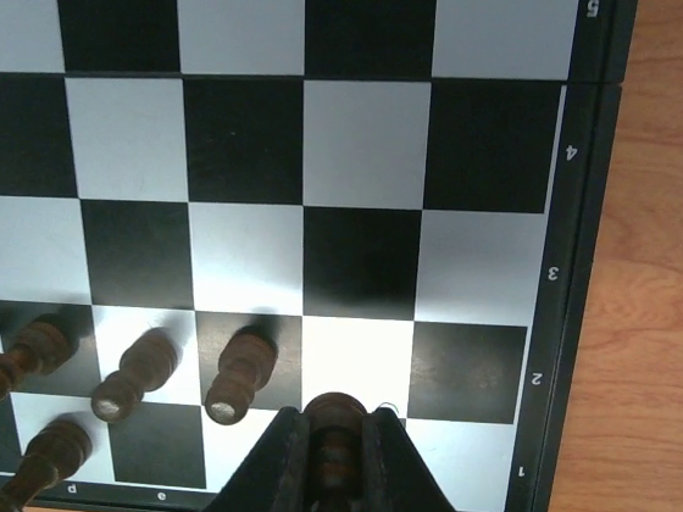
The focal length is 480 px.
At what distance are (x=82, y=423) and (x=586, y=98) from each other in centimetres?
17.4

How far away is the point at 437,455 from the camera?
0.145m

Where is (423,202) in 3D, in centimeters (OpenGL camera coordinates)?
(2.2, 1.4, -12.6)

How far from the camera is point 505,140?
0.397ft

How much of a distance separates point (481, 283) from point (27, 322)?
135 mm

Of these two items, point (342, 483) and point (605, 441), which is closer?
point (342, 483)

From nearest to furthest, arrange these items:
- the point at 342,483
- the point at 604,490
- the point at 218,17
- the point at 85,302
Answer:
1. the point at 342,483
2. the point at 218,17
3. the point at 85,302
4. the point at 604,490

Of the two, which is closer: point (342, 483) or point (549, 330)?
point (342, 483)

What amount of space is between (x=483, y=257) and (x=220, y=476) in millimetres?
108

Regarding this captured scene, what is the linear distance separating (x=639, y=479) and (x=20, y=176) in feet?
0.715

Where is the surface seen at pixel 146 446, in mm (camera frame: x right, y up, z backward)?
(-63, -62, -151)

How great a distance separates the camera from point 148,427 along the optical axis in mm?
149

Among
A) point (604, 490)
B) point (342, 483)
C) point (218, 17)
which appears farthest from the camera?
point (604, 490)

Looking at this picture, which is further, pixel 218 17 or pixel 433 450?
pixel 433 450

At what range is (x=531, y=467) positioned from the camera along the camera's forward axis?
0.475 ft

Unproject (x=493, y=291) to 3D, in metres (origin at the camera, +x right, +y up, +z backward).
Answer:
(0.042, -0.010, -0.131)

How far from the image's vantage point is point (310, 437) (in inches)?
3.54

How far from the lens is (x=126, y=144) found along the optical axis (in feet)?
0.417

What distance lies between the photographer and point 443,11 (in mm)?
115

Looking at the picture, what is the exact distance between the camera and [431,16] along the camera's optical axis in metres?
0.115

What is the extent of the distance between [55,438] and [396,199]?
5.01 inches

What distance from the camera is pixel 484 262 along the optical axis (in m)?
0.129

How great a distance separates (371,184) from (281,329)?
0.160 feet
